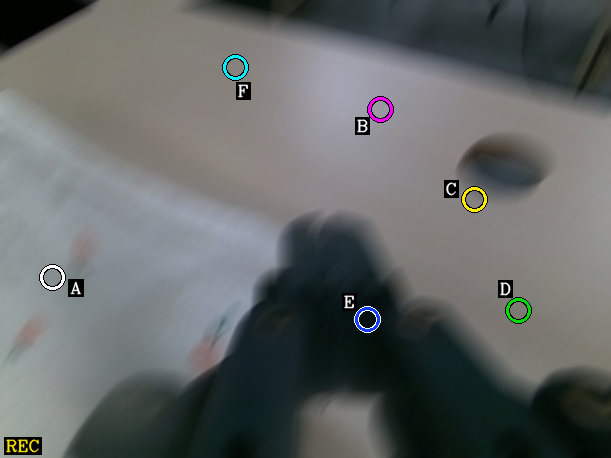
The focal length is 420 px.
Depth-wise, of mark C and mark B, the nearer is mark C.
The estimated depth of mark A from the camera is 23 centimetres.
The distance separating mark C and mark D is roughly 7 centimetres.
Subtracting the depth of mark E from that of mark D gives 13 centimetres.
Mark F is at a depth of 38 centimetres.
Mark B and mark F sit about 15 centimetres from each other.
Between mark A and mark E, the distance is 22 centimetres.
